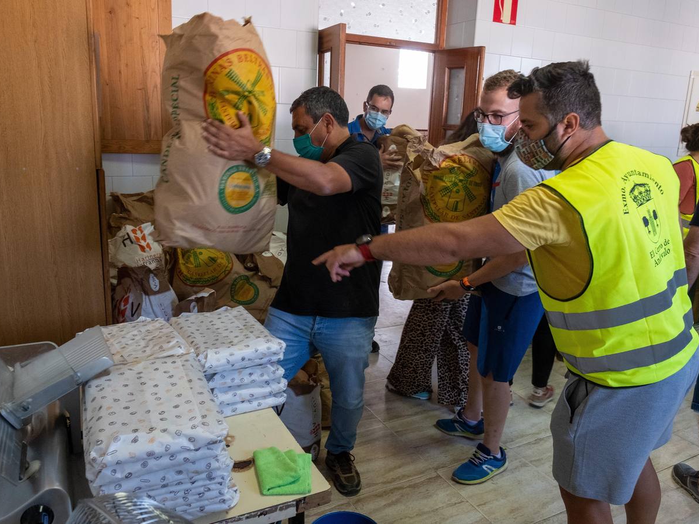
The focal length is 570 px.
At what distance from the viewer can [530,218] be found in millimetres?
1305

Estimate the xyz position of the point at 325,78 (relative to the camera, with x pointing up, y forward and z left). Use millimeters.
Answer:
(1208, 3757, 155)

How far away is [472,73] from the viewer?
4225mm

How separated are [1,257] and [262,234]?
0.98m

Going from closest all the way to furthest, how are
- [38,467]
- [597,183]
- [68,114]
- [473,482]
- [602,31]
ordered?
1. [38,467]
2. [597,183]
3. [68,114]
4. [473,482]
5. [602,31]

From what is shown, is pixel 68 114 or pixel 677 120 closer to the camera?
pixel 68 114

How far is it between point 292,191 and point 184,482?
125 centimetres

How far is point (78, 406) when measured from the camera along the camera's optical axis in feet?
4.20

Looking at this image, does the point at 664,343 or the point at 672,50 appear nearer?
the point at 664,343

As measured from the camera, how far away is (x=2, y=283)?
201cm

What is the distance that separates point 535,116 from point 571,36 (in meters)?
4.00

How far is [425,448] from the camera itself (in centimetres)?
267

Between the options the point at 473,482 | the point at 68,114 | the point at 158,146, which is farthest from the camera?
the point at 158,146

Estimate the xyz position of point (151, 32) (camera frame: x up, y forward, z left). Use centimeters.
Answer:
(130, 325, 112)

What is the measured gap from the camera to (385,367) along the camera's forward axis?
11.7 ft

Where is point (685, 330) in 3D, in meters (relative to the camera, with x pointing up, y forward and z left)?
(-0.18, 1.49, -0.88)

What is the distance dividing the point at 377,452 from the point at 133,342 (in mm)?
1509

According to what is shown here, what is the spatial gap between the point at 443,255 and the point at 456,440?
64.0 inches

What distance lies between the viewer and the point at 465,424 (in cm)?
279

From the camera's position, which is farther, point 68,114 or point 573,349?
point 68,114

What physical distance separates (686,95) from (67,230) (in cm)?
609

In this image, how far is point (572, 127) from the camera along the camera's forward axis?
4.67 ft

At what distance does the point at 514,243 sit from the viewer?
1318 millimetres
